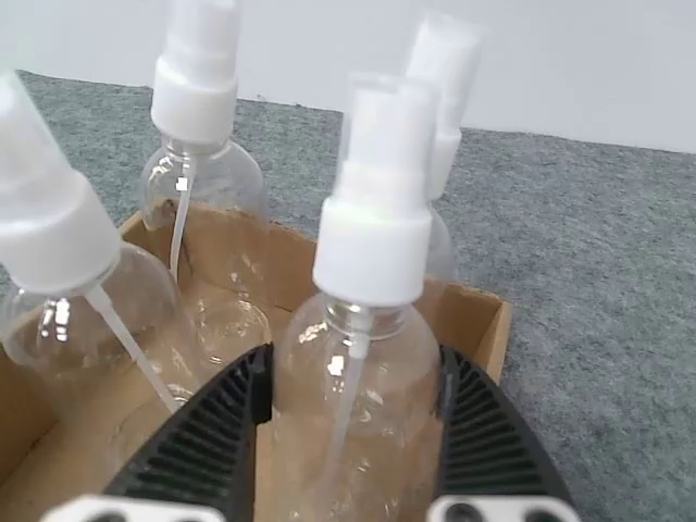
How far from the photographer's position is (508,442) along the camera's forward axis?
0.291 ft

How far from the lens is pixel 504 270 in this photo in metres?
0.287

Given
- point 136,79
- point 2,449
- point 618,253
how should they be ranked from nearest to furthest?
1. point 2,449
2. point 618,253
3. point 136,79

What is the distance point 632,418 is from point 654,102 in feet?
0.794

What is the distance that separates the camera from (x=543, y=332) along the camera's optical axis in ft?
0.843

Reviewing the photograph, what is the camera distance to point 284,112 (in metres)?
0.407

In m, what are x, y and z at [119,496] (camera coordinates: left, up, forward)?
(0.036, -0.036, 0.075)

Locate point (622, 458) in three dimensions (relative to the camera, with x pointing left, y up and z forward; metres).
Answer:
(-0.117, -0.087, 0.218)

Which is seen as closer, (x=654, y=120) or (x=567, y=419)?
(x=567, y=419)

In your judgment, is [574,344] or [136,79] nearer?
[574,344]

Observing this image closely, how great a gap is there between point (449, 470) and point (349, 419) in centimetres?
3.6

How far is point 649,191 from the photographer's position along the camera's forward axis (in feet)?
1.132

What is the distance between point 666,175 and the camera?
0.358m

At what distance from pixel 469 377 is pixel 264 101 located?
361 mm

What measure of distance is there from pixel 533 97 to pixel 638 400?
234 millimetres

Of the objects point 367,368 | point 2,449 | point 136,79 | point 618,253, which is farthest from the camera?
point 136,79

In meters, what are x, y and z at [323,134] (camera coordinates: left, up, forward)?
(0.027, 0.102, 0.390)

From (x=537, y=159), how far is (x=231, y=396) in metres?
0.324

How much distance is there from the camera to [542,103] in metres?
0.373

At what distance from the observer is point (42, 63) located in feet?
1.390

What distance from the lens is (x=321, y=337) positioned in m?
0.112

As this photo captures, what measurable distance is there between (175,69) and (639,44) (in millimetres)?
315

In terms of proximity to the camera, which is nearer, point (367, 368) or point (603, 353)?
point (367, 368)
